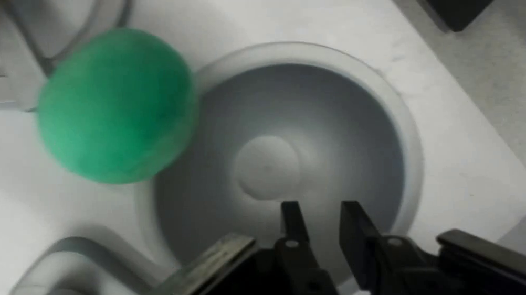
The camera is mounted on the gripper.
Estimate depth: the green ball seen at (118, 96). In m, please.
0.147m
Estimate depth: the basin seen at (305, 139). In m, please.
0.244m
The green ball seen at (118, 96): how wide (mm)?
67mm
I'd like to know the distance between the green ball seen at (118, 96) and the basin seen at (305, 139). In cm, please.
12.7cm
